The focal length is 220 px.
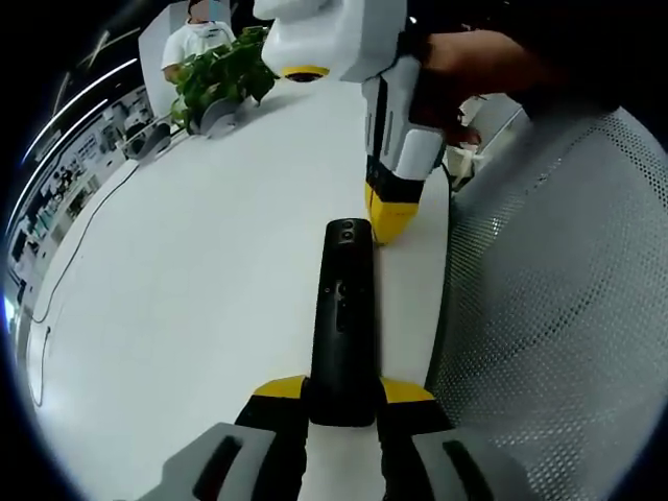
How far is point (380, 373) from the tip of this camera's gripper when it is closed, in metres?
0.030

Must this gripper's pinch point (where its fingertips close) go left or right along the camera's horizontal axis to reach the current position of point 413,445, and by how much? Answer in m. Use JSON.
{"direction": "right", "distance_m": 0.025}

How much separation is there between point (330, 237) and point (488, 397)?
0.151 metres

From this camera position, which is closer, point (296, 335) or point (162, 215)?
point (296, 335)

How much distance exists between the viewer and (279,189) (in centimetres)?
23.2

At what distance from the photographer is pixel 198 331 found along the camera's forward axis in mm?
139

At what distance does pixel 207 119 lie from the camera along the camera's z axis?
32.5cm

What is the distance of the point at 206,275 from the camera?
0.168m

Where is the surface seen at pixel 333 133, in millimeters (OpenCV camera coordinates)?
(-20, -231, 326)

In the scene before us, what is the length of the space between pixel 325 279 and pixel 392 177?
0.253ft

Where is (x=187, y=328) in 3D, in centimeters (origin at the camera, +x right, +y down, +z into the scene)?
(-12.7, 4.9, 14.0)

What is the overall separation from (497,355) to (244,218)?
24.3 cm

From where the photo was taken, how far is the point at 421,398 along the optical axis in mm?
81

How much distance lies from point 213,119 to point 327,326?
1.639 feet

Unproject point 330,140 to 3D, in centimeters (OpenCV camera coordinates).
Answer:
(-2.3, -20.2, 30.6)

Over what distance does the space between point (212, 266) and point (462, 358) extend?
213 mm

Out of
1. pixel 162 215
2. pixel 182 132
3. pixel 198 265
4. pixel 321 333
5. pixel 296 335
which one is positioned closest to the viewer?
pixel 321 333

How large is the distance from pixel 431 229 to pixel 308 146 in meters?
0.225

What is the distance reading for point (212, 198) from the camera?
0.231 metres

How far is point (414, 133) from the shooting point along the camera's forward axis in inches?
3.43

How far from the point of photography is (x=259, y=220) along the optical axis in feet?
0.668

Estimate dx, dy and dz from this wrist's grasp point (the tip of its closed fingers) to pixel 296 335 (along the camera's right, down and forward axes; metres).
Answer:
(-0.030, -0.005, 0.017)

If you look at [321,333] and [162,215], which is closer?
[321,333]

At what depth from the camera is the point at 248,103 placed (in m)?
0.428

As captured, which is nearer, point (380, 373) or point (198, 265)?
point (380, 373)

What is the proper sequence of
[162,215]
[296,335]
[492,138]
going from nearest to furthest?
1. [296,335]
2. [162,215]
3. [492,138]

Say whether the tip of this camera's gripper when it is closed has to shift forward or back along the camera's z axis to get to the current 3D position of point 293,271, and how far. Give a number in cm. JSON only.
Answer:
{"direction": "forward", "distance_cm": 4.5}
